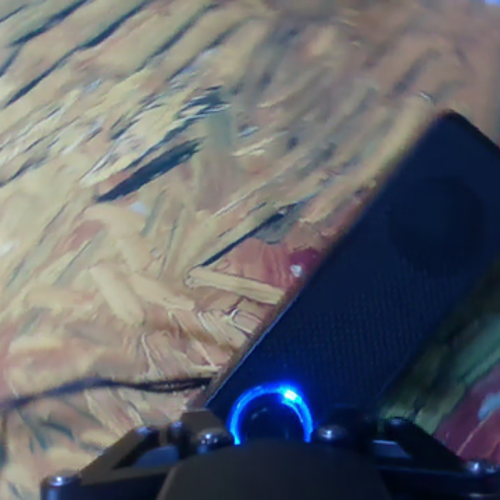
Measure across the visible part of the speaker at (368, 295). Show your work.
Real span ≈ 5.7 cm
Opposite edges: (325, 259), (424, 344)
Apparent span = sqrt((424 - 325)^2 + (344 - 259)^2) = 130 px
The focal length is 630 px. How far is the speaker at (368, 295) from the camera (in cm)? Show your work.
Distance from the camera = focal length * real span / apparent span = 630 * 5.7 / 130 = 27.6 cm
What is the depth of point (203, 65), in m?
0.333
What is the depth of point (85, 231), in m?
0.328
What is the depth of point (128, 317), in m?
0.326
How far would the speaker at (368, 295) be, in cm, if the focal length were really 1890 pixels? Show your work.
Distance from the camera = focal length * real span / apparent span = 1890 * 5.7 / 130 = 82.9 cm
